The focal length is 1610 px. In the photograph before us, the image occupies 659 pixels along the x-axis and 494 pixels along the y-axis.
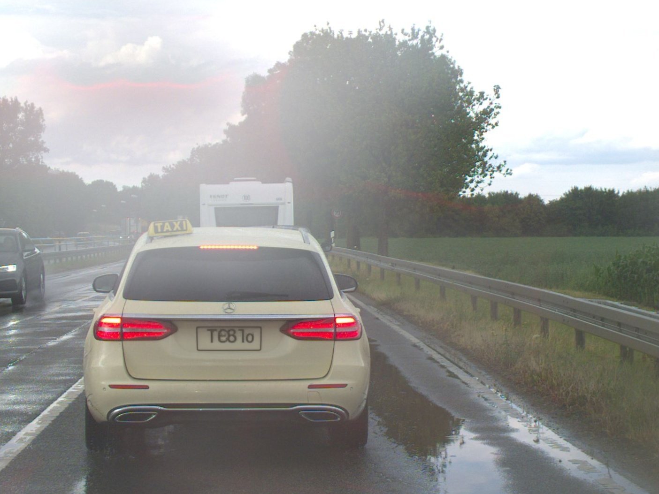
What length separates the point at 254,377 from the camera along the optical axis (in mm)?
9472

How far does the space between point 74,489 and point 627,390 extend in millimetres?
5217

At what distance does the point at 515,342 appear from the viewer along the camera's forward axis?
18.2m

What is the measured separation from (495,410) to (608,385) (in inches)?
38.1

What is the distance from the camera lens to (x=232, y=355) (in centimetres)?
950

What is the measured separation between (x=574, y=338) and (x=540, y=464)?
28.7 ft

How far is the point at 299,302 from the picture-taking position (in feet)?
31.6

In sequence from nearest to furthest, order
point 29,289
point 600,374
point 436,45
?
point 600,374 < point 29,289 < point 436,45

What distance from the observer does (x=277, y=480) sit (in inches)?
373

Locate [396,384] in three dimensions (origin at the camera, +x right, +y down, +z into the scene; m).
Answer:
(0.39, 0.80, 9.44)

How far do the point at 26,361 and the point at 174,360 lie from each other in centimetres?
909

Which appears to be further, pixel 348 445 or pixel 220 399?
pixel 348 445

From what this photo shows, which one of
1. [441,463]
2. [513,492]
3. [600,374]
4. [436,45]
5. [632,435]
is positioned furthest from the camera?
[436,45]

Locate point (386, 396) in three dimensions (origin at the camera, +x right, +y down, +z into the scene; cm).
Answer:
(34, 87, 946)

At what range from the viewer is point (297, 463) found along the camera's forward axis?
9.81 metres

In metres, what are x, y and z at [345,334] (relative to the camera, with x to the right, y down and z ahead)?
(0.09, 0.52, 9.61)

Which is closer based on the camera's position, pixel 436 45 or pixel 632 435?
pixel 632 435

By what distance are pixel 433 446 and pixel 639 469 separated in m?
1.41

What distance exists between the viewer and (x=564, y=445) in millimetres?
11024

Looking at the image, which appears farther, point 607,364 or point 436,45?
point 436,45

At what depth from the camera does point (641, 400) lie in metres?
12.0

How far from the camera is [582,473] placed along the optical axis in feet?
31.8

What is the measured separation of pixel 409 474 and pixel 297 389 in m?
0.83
